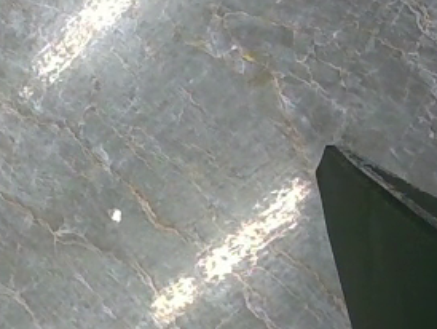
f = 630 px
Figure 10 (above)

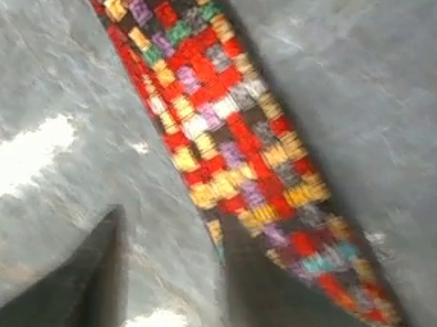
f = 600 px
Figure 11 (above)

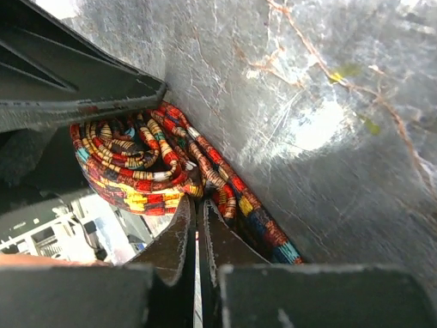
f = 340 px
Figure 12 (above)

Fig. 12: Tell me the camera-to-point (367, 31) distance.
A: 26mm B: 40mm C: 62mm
C
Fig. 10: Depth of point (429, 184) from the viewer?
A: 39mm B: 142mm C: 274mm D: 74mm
C
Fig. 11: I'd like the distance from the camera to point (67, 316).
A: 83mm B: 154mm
A
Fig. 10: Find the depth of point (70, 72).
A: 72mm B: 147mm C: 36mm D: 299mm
D
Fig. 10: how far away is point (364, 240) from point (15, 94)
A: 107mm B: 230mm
B
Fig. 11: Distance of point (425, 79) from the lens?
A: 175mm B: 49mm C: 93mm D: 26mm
A
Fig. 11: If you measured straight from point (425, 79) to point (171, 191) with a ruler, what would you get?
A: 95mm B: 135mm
A
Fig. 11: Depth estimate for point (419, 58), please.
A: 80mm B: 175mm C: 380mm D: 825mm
B
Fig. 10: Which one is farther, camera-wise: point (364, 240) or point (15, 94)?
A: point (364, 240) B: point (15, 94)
B
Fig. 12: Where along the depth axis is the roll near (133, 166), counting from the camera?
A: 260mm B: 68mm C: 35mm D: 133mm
D
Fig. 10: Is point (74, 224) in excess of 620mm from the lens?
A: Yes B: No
B
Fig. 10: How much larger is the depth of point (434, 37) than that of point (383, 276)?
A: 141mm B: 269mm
A
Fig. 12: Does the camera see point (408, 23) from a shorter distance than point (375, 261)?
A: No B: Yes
B
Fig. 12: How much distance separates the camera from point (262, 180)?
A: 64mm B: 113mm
B
